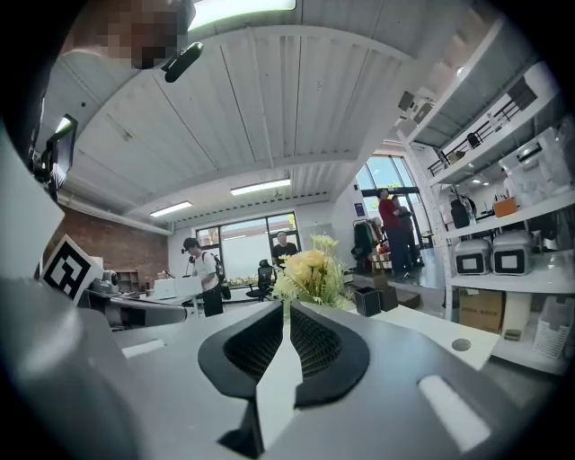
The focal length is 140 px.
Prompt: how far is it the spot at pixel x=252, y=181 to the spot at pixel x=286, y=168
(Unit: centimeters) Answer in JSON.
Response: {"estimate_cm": 94}

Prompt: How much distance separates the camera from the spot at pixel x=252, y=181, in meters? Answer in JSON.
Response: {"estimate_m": 2.89}

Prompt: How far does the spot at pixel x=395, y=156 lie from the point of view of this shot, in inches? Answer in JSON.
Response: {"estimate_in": 185}

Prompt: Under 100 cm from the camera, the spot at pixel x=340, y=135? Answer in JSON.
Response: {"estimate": false}

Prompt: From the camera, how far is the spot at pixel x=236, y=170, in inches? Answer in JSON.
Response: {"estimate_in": 88}

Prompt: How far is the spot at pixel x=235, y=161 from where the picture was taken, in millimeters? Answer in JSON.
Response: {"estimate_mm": 2141}

